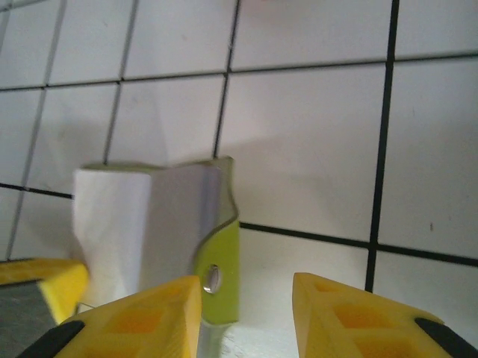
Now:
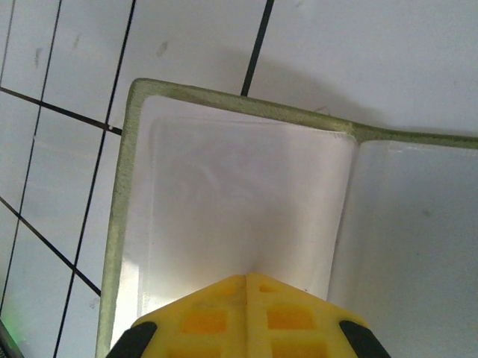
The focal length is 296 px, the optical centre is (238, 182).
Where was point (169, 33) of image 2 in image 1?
[63, 127]
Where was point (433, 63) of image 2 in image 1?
[178, 136]
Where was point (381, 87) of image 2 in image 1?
[161, 148]
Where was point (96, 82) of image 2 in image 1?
[15, 160]
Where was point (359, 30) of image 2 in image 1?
[152, 123]
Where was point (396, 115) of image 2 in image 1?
[168, 160]
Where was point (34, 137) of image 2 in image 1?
out of view
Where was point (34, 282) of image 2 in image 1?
out of view
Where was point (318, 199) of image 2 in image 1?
[137, 204]
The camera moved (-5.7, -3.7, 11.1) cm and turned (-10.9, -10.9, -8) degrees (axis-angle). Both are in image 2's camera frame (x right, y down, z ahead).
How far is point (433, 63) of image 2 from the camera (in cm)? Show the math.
Match in image 1: (178, 136)
Lens distortion: small
Without the rotation = (178, 136) rotated by (10.9, 10.9, 8) degrees = (245, 73)
Shift in x = 245 - 433 = -188 px
Pixels from centre = 245 - 238 = 7 px
Depth = (focal length × move right - pixels from centre × move ahead) / shift = (296 × (-5.7) - 7 × 11.1) / (-188) = (-1687.2 - 77.7) / (-188) = -1764.9 / (-188) = 9.4 cm
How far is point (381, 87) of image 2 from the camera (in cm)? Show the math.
Match in image 1: (161, 148)
Lens distortion: small
Without the rotation = (161, 148) rotated by (10.9, 10.9, 8) degrees = (226, 84)
Shift in x = 226 - 381 = -155 px
Pixels from centre = 226 - 238 = -12 px
Depth = (focal length × move right - pixels from centre × move ahead) / shift = (296 × (-5.7) - (-12) × 11.1) / (-155) = (-1687.2 - (-133.2)) / (-155) = -1554 / (-155) = 10.0 cm
